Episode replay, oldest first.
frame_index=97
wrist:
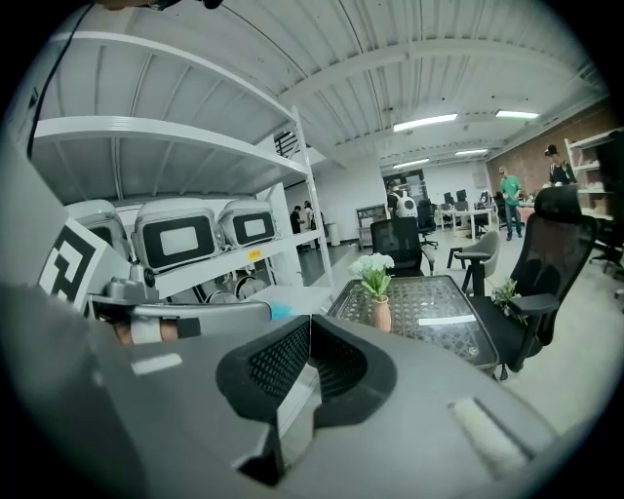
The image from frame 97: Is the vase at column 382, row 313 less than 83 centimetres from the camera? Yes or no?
Yes
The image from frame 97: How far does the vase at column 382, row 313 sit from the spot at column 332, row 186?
Roughly 458.0 centimetres.
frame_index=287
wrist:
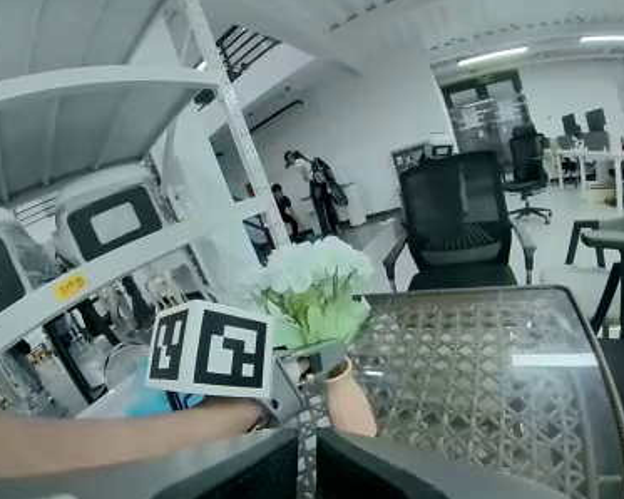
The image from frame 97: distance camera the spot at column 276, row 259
129.5 centimetres or so.
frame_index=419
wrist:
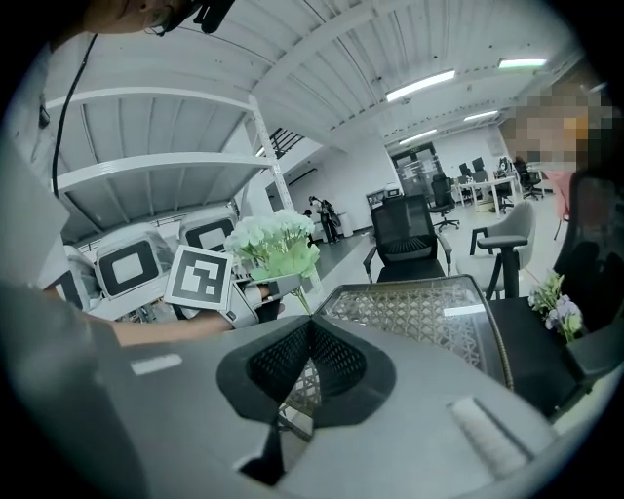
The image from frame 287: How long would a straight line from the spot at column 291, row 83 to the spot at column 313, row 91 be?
Around 70.4 centimetres.
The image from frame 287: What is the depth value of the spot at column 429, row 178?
Its depth is about 116.1 centimetres.
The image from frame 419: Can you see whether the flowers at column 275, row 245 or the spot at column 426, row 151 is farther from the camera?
The spot at column 426, row 151 is further away.
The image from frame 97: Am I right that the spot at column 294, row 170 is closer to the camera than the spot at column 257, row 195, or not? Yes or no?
Yes
